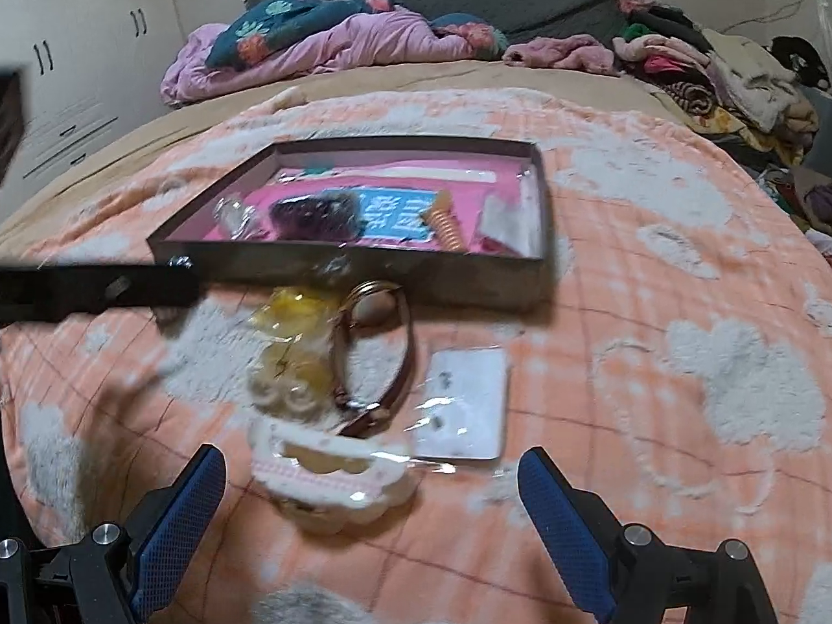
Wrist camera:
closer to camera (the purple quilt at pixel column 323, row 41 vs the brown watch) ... The brown watch.
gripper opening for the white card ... 4.0 centimeters.
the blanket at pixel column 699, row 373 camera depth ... 17.2 centimeters.
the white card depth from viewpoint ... 18.4 centimeters.
